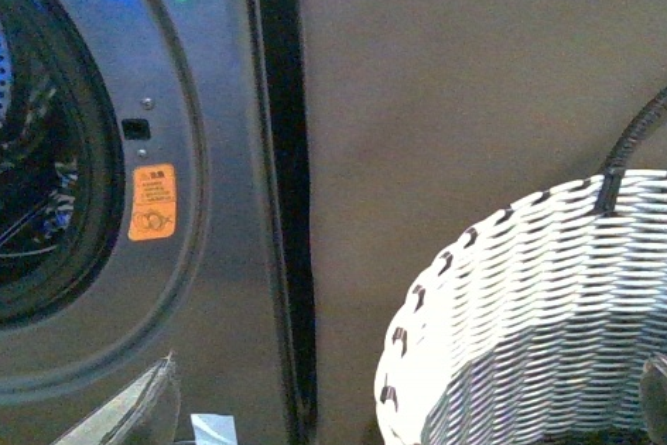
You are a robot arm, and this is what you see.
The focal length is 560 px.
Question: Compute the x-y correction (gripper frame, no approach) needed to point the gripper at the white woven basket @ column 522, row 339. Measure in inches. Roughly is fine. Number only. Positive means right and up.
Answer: [5, -8]

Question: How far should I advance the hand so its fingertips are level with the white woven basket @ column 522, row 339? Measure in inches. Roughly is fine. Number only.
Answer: 10

